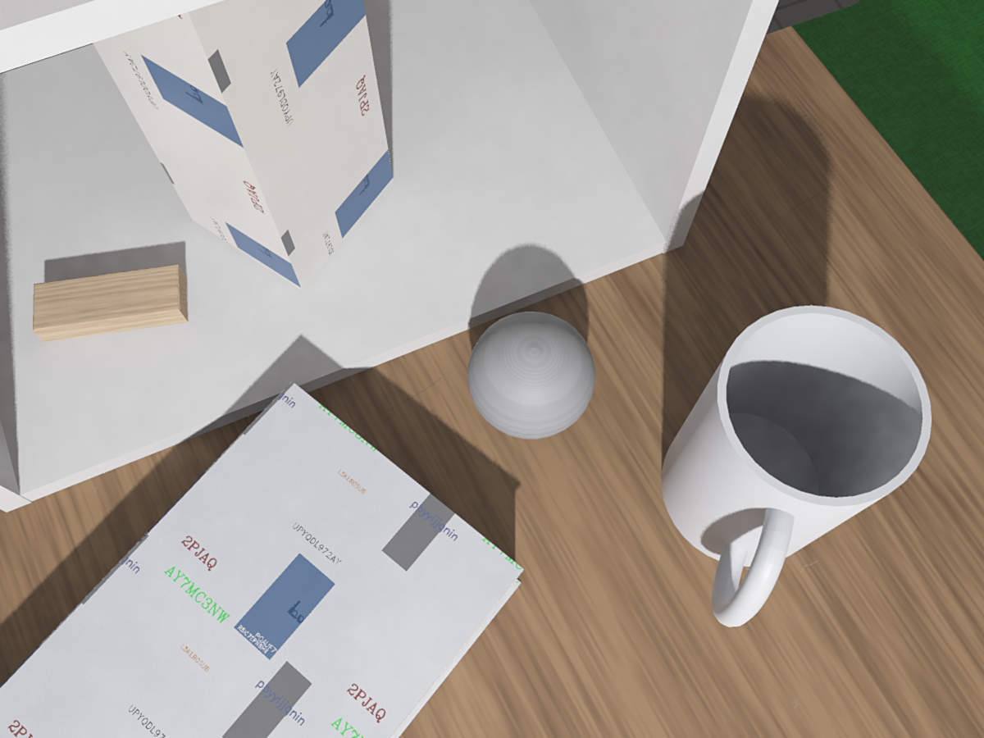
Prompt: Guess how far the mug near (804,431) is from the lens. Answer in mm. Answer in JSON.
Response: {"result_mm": 427}

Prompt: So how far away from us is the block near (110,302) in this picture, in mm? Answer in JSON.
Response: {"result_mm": 439}

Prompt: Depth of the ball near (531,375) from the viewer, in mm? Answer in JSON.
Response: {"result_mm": 395}

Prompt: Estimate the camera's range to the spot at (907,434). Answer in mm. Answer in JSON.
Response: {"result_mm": 337}

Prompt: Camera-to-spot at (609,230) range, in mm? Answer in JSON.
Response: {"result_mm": 469}

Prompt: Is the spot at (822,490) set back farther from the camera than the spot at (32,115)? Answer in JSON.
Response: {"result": false}

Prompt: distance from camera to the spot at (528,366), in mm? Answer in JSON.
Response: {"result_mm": 395}

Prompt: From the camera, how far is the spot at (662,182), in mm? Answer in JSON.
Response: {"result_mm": 443}

